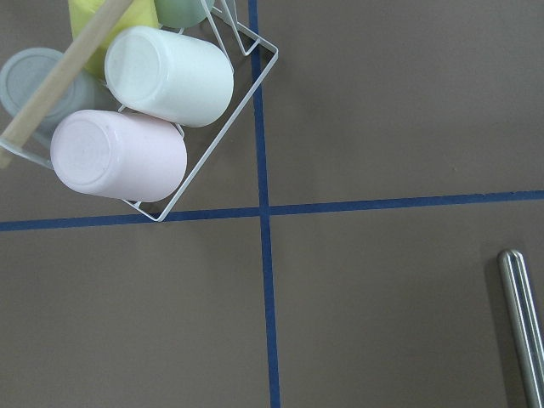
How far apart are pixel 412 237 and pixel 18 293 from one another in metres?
0.421

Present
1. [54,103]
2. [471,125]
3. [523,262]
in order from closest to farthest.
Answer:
[54,103] → [523,262] → [471,125]

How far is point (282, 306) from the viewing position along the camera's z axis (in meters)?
0.411

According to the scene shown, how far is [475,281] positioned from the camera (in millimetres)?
411

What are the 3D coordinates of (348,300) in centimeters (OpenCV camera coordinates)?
(7.9, 9.8, 41.1)

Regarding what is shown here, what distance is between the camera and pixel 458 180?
423 mm

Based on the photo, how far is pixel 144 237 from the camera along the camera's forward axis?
42.1 centimetres

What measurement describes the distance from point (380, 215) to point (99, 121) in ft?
0.937

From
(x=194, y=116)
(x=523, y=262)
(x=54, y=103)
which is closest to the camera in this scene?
(x=54, y=103)

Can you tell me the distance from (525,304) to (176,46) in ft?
1.307

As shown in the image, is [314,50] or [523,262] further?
[314,50]

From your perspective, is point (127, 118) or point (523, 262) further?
point (523, 262)

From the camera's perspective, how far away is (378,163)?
0.426m

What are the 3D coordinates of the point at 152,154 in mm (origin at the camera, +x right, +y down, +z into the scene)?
(-89, -39, 294)

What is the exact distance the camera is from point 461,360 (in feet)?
1.321

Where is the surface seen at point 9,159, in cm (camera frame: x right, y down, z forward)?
(-17.3, -3.1, 25.9)

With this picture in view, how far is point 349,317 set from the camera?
0.409 meters

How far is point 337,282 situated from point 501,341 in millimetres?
177

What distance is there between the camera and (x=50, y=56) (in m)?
0.275

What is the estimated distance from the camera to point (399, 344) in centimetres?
40.5

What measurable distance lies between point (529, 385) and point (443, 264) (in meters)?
0.138

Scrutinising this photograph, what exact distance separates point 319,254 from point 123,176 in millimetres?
220

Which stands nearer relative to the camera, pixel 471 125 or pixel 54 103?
pixel 54 103
